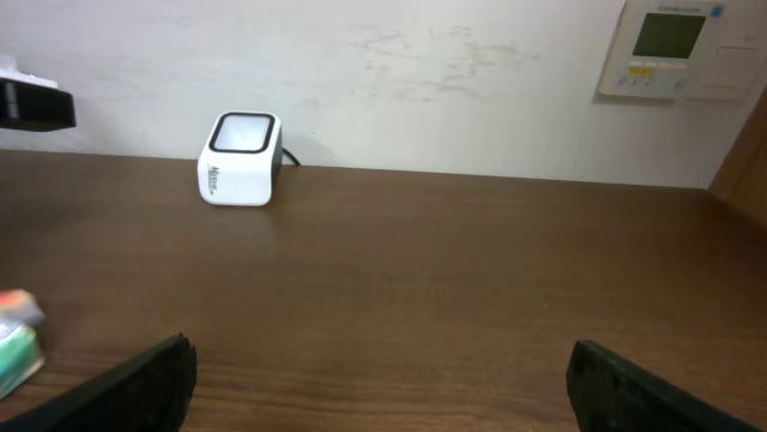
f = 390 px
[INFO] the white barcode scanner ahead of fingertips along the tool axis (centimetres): 39
